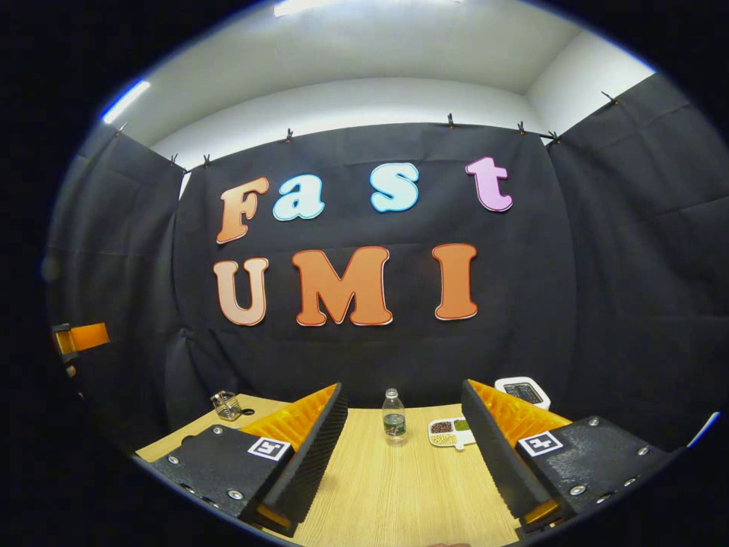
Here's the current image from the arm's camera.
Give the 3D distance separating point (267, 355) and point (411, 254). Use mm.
802 mm

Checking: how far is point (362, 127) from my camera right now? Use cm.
114.6 cm

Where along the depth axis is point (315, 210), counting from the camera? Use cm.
107.7 cm

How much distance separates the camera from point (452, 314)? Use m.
0.866 m

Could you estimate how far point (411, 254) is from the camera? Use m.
0.929 m

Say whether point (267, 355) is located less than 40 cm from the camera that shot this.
no

